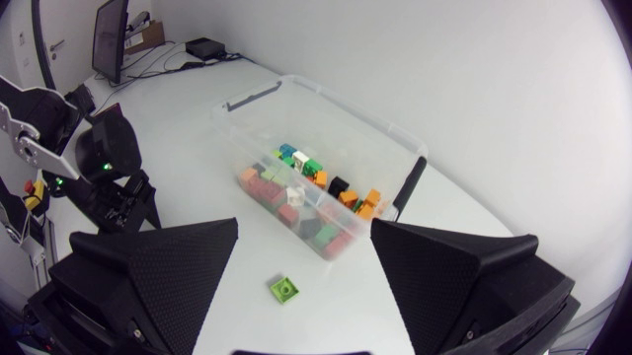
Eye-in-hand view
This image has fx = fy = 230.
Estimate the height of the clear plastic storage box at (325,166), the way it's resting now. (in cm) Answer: 18.1
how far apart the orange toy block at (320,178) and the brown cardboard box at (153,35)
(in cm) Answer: 219.5
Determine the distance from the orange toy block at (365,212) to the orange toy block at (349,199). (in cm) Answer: 5.0
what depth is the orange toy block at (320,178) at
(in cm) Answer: 41.8
